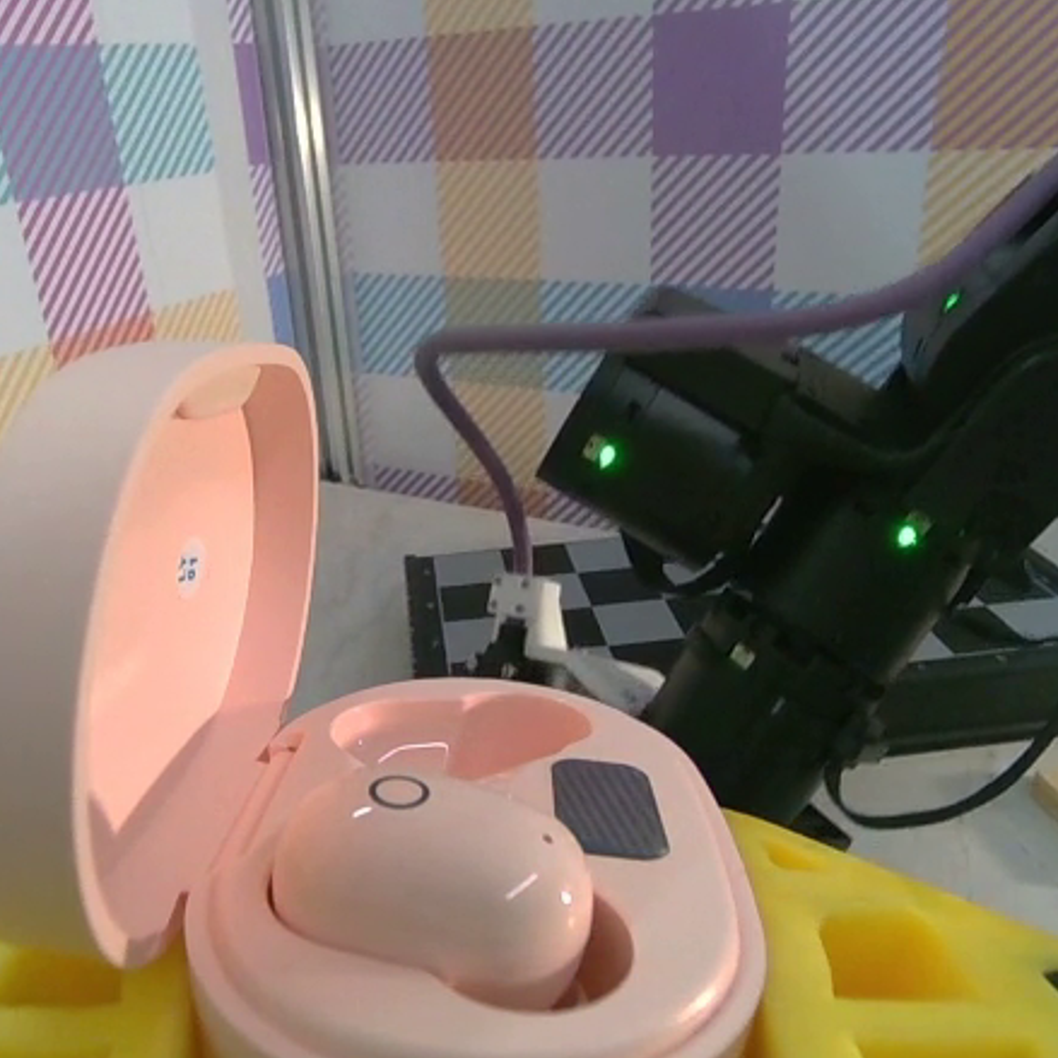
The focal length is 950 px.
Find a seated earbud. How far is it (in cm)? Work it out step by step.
Pixel: (427, 871)
Edge pixels: (287, 825), (589, 932)
Apparent size = √((589 − 287)² + (932 − 825)²) = 320 px
Physical size ≈ 2.3 cm
Depth = focal length × physical size / apparent size = 950 × 2.3 / 320 = 6.8 cm
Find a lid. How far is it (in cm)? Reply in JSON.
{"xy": [112, 509], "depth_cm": 6.0}
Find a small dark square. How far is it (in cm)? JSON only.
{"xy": [466, 601], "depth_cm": 52.2}
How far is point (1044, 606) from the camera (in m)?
0.478
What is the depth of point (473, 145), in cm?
70.9
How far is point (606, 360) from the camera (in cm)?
26.5
